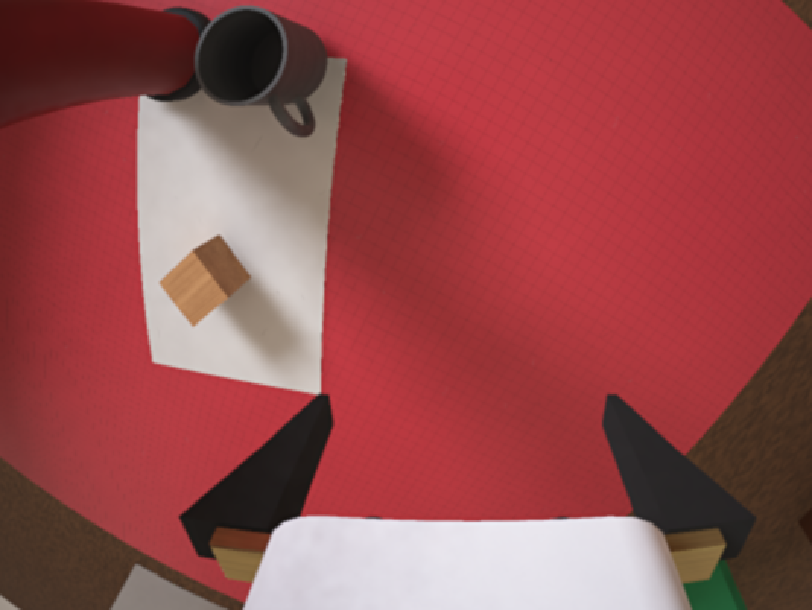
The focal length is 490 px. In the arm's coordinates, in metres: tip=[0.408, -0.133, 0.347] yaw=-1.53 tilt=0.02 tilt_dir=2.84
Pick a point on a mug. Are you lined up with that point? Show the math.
Mug: pixel (254, 61)
Going straight down, the gripper lands at: (470, 211)
Offset right in the picture ≈ -0.186 m
Offset up in the picture ≈ 0.146 m
Picture right, in the arm's axes = (cos(yaw), sin(yaw)) = (cos(-1.53), sin(-1.53)) = (0.041, -0.999)
Picture up, in the arm's axes = (-sin(yaw), cos(yaw)) = (0.999, 0.041)
Move = offset right * picture right + offset up * picture up = -0.186 * (0.041, -0.999) + 0.146 * (0.999, 0.041) = (0.138, 0.192) m
Goal = tip + move = (0.408, -0.133) + (0.138, 0.192) = (0.546, 0.059) m
Distance to move = sqrt(0.138^2 + 0.192^2) = 0.236 m
Lined up (within 0.02 m)? 0.236 >= 0.02, so no
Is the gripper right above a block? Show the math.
Block: pixel (204, 279)
Going straight down, the gripper lands at: (470, 211)
Offset right in the picture ≈ -0.234 m
Offset up in the picture ≈ -0.038 m
Picture right, in the arm's axes = (cos(yaw), sin(yaw)) = (cos(-1.53), sin(-1.53)) = (0.041, -0.999)
Picture up, in the arm's axes = (-sin(yaw), cos(yaw)) = (0.999, 0.041)
Move = offset right * picture right + offset up * picture up = -0.234 * (0.041, -0.999) + (-0.038) * (0.999, 0.041) = (-0.048, 0.232) m
Goal = tip + move = (0.408, -0.133) + (-0.048, 0.232) = (0.360, 0.099) m
Distance to move = sqrt((-0.048)^2 + 0.232^2) = 0.237 m
Lined up (within 0.02 m)? 0.237 >= 0.02, so no
